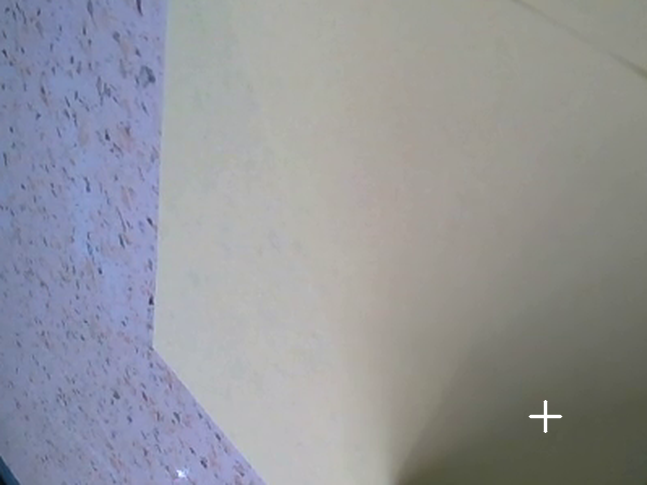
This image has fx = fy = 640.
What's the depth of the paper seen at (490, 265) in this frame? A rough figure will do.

68 mm

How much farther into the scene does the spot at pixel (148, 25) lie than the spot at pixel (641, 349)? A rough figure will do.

58 mm

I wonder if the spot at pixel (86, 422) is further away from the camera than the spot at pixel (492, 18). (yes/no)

yes

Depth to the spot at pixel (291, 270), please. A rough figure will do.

98 mm

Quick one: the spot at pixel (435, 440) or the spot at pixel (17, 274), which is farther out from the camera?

the spot at pixel (17, 274)

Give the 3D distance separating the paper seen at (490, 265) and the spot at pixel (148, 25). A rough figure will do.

77 mm

